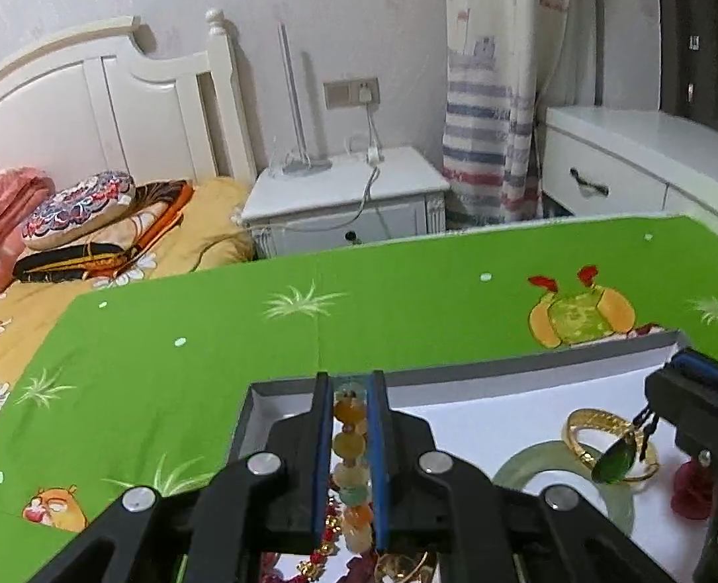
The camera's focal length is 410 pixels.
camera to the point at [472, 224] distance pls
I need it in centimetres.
About 107 cm.
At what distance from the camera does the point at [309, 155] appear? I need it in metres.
Maybe 1.29 m.
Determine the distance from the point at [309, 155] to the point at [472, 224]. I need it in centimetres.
approx 58 cm
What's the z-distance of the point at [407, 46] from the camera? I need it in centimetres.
Somewhere near 112 cm.
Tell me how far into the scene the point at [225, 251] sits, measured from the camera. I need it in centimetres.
The camera is 90 cm from the point at [225, 251].
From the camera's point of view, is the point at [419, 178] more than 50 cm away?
yes
